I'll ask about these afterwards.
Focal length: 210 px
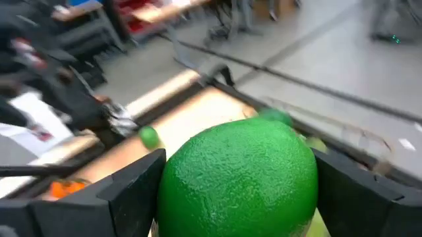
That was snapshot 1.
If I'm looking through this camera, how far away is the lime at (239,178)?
2.9 in
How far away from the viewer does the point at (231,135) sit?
3.4 in
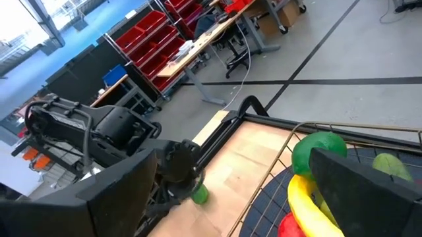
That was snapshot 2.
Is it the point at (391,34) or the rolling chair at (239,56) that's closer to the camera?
the point at (391,34)
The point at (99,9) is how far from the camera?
165.8 in
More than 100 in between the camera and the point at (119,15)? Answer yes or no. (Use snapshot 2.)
yes
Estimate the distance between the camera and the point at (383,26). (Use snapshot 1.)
88.5 in
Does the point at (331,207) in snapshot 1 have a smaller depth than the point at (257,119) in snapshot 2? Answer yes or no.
yes
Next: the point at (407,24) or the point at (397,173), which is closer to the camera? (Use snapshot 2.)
the point at (397,173)
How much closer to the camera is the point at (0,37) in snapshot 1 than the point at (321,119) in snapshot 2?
54.3 in
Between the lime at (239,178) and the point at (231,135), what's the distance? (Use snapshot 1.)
0.7 in
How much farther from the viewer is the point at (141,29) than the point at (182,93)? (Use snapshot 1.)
129.9 in
